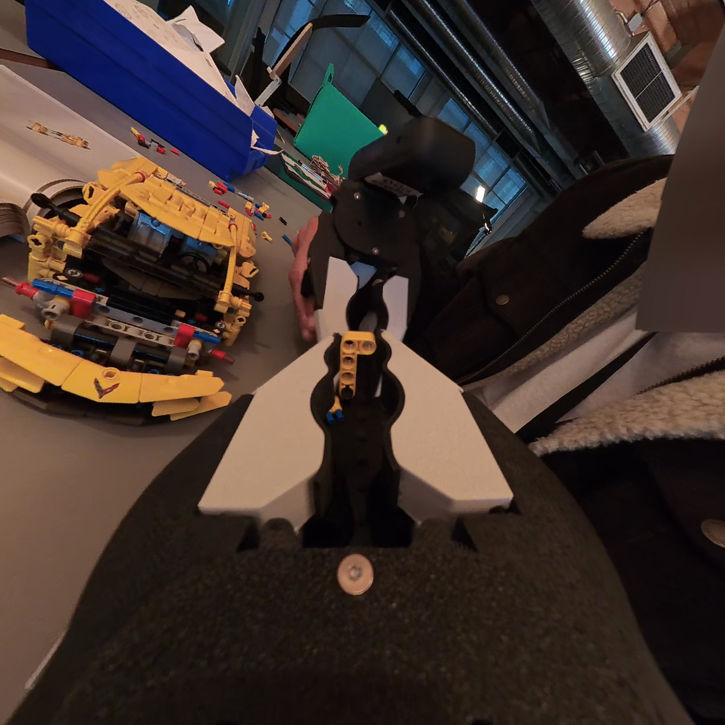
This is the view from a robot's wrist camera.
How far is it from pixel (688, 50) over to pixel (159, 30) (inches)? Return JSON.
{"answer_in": 192.0}
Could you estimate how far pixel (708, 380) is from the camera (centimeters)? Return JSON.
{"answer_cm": 18.5}
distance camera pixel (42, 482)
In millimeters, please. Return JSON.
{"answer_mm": 125}
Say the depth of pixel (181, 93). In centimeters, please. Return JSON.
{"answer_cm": 42.2}
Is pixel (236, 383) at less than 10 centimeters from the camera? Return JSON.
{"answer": false}
